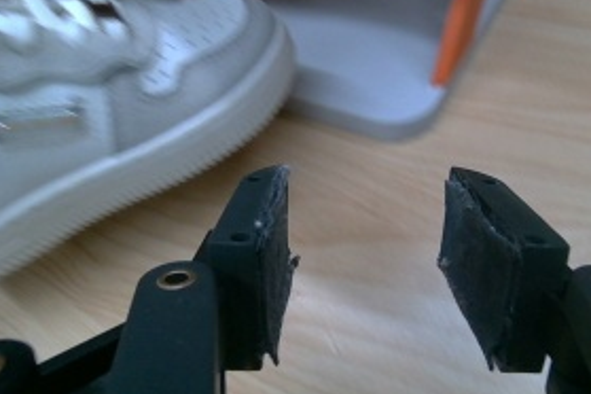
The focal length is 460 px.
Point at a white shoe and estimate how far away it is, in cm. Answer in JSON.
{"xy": [81, 98], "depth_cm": 13.9}
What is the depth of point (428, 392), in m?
0.144
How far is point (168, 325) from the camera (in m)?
0.061
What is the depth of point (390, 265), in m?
0.172
